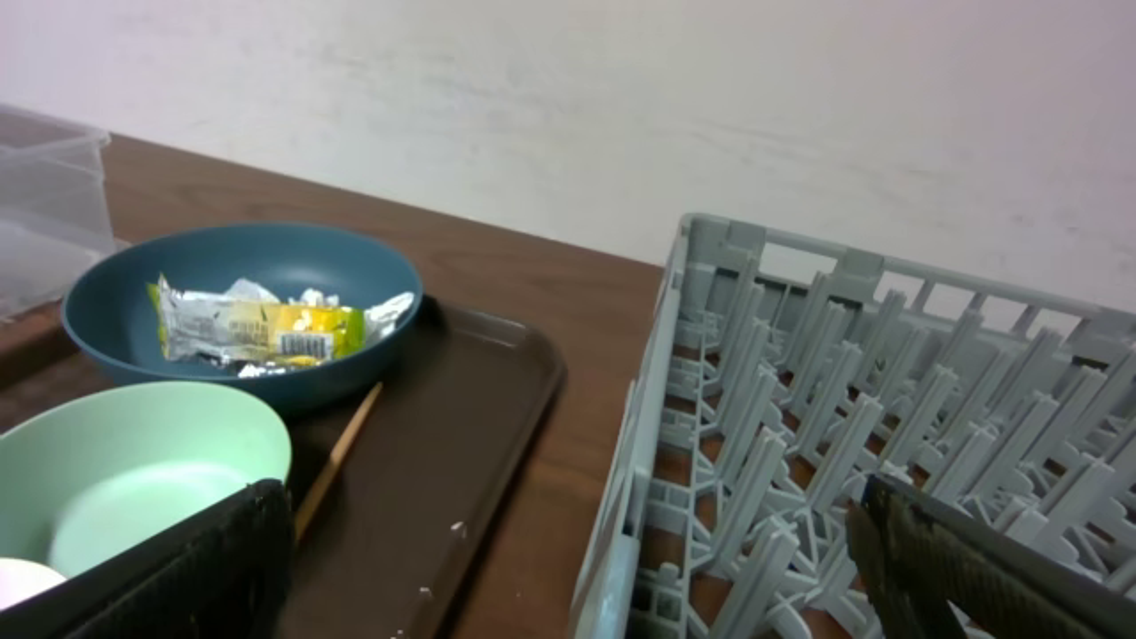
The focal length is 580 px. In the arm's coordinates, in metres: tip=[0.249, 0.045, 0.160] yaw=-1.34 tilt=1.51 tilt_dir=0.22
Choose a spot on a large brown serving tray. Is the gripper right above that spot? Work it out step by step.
Large brown serving tray: at (384, 556)
Going straight down, the gripper lands: below the picture
Offset right in the picture ~ -0.065 m
Offset up in the picture ~ 0.118 m
Picture right, in the arm's axes = (cos(yaw), sin(yaw)) = (cos(-1.34), sin(-1.34)) = (0.229, -0.973)
Picture up, in the arm's axes = (-sin(yaw), cos(yaw)) = (0.973, 0.229)
Move = offset right * picture right + offset up * picture up = -0.065 * (0.229, -0.973) + 0.118 * (0.973, 0.229) = (0.100, 0.090) m
Goal = tip + move = (0.249, 0.045) + (0.100, 0.090) = (0.349, 0.135) m
Distance to move = sqrt(0.100**2 + 0.090**2) = 0.135 m
Lined up (within 0.02 m)? 0.135 >= 0.02, so no
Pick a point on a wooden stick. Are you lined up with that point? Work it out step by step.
Wooden stick: at (329, 471)
Going straight down, the gripper lands: below the picture
Offset right in the picture ~ -0.106 m
Offset up in the picture ~ 0.162 m
Picture right, in the arm's axes = (cos(yaw), sin(yaw)) = (cos(-1.34), sin(-1.34)) = (0.229, -0.973)
Picture up, in the arm's axes = (-sin(yaw), cos(yaw)) = (0.973, 0.229)
Move = offset right * picture right + offset up * picture up = -0.106 * (0.229, -0.973) + 0.162 * (0.973, 0.229) = (0.133, 0.140) m
Goal = tip + move = (0.249, 0.045) + (0.133, 0.140) = (0.382, 0.185) m
Distance to move = sqrt(0.133**2 + 0.140**2) = 0.193 m
Lined up (within 0.02 m)? 0.193 >= 0.02, so no
